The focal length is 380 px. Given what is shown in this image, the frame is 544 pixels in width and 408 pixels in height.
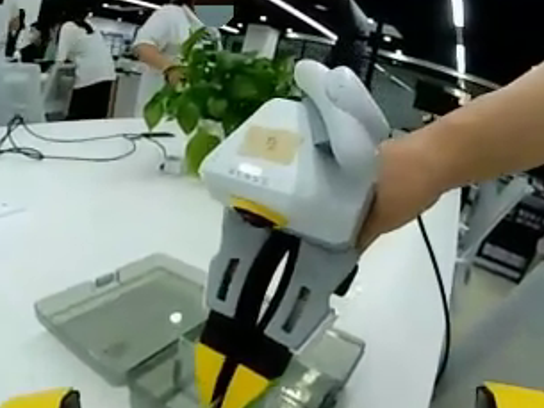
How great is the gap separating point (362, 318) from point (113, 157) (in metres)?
0.653

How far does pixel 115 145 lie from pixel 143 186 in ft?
1.055

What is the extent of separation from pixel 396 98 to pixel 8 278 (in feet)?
17.114

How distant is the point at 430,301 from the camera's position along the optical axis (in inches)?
19.21

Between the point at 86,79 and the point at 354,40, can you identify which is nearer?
the point at 354,40

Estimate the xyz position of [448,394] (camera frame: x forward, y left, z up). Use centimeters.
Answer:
(30.8, -17.6, -18.6)

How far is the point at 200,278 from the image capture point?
0.362m

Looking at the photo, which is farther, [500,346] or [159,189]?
[159,189]

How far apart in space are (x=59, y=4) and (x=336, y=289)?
4004mm

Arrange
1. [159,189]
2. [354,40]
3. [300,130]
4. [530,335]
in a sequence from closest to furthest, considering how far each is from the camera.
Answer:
[300,130]
[530,335]
[159,189]
[354,40]

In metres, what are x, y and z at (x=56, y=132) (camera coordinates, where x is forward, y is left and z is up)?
(0.927, 0.608, 0.210)

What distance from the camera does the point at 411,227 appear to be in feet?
2.650

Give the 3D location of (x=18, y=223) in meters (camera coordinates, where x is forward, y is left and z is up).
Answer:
(0.426, 0.343, -0.021)

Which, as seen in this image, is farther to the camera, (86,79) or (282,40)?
(282,40)

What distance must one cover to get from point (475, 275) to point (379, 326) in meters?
2.633

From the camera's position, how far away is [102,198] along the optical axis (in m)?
0.569

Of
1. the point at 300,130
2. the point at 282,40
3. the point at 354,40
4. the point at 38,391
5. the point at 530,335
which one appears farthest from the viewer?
the point at 282,40

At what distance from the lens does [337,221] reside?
6.58 inches

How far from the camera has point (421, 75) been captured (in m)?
4.857

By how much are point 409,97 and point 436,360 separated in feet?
16.492

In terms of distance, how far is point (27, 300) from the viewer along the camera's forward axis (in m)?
0.298

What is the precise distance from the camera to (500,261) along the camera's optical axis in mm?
2651

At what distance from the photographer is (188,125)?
71.1 centimetres
